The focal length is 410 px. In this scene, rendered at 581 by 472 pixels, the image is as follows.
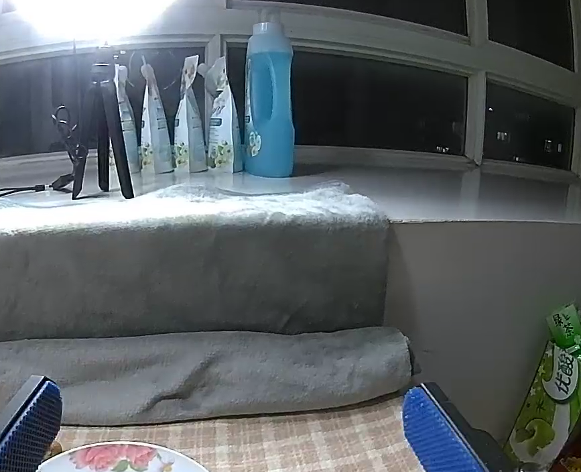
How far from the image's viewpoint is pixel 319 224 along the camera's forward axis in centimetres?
41.9

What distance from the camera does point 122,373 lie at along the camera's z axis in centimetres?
37.1

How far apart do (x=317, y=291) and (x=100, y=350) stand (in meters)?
0.236

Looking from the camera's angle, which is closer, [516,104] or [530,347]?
[530,347]

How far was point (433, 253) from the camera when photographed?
469 mm

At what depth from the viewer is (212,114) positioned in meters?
0.742

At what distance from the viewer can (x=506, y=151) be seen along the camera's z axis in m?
1.396

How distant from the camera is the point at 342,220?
0.426 m

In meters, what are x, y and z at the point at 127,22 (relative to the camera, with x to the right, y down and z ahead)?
(-0.193, -0.274, 0.442)

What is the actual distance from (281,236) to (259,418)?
0.187m

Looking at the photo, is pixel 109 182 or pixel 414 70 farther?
pixel 414 70

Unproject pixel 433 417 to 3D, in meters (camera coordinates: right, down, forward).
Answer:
(0.037, 0.043, 0.091)

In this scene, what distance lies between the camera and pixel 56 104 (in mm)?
996

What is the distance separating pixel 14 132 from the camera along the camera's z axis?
3.208ft

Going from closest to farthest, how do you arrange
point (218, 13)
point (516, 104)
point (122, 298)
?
point (122, 298) → point (218, 13) → point (516, 104)

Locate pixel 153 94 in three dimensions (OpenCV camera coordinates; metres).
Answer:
(-0.244, -0.266, 0.702)

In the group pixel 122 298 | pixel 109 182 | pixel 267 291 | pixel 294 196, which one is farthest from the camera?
pixel 109 182

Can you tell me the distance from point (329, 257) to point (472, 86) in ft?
3.875

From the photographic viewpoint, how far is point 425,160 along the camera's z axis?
1.295m

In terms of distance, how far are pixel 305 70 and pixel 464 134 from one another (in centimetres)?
61.2

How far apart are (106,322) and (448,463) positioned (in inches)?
15.08

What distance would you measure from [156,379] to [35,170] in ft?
2.850

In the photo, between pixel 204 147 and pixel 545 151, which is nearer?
pixel 204 147
